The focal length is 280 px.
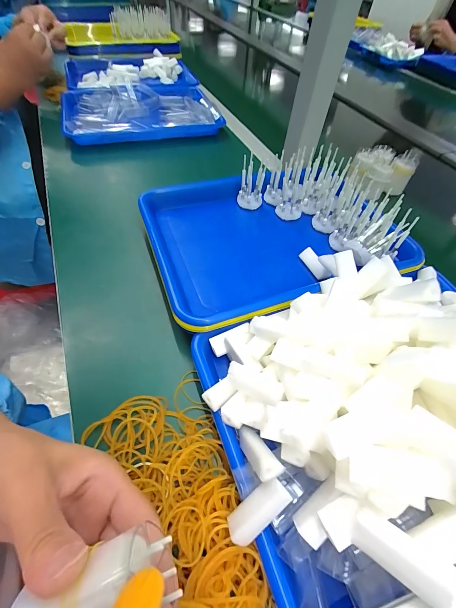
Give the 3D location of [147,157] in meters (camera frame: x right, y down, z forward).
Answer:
(-0.161, -0.293, 0.561)

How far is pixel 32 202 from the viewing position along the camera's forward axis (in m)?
0.77

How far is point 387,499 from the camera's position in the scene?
0.514 feet

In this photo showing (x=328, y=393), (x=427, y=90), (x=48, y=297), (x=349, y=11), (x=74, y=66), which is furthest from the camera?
(x=427, y=90)

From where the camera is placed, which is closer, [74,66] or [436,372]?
[436,372]

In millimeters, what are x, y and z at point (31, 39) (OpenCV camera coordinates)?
(-430, -580, 613)

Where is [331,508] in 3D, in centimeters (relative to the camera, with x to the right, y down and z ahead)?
(6.4, 12.6, 17.3)

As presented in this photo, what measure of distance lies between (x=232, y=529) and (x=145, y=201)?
0.39 meters

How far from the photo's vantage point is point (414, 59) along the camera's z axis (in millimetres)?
1186

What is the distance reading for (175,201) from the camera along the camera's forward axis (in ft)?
1.40

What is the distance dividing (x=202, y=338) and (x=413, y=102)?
6.198 ft

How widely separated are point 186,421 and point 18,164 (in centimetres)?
83.6

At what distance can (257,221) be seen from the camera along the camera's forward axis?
43.2 cm

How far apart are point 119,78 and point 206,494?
1002 millimetres

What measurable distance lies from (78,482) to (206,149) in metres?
0.62

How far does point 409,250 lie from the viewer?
36.3cm

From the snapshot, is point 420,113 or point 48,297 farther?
point 420,113

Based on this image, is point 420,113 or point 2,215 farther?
point 420,113

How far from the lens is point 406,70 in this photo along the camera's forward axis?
121.2 cm

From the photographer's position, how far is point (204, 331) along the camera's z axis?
11.01 inches

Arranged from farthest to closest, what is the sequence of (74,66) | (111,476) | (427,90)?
(427,90) → (74,66) → (111,476)

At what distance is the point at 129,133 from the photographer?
56.7cm

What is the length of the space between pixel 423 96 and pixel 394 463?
6.340 feet
